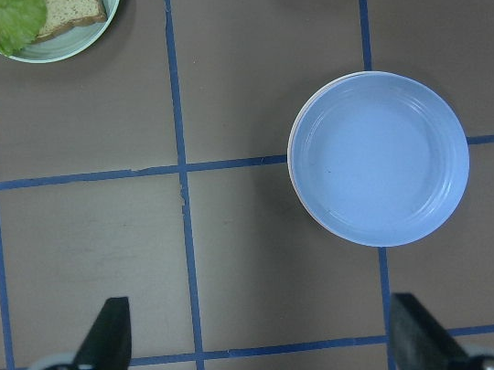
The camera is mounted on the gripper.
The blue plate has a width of 21.8 centimetres.
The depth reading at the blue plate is 53.1 centimetres.
